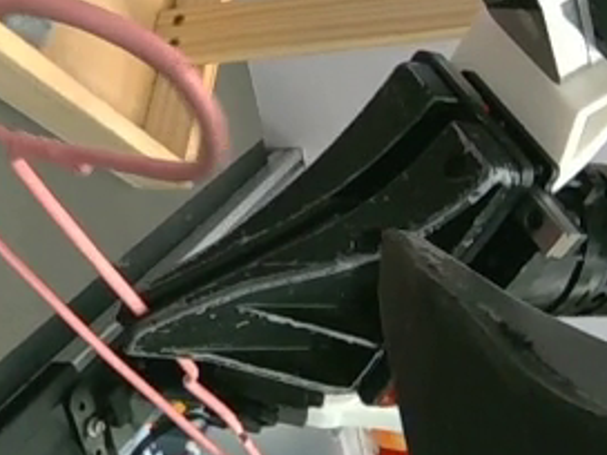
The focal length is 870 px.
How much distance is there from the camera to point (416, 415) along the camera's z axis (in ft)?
0.436

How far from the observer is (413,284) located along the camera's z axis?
0.431 feet

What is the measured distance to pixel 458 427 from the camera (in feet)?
0.373

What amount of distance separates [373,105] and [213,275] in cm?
7.3

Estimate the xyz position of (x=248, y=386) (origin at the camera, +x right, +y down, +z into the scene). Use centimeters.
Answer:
(-3.3, 9.1, 51.3)

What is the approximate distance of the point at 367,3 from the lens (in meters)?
0.604

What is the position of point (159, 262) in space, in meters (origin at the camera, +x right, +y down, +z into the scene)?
(-0.118, 0.028, 0.707)

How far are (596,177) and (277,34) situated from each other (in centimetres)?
36.6

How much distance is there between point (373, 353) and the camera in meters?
0.291

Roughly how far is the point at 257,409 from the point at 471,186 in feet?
1.078

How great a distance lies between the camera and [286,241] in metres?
0.276

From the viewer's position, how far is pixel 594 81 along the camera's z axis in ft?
0.817

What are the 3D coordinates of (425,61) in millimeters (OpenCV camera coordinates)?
(38, -53, 282)

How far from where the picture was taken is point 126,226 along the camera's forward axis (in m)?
0.664

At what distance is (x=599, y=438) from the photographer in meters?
0.078

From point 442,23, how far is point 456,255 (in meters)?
0.344

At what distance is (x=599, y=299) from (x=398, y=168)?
0.091 m
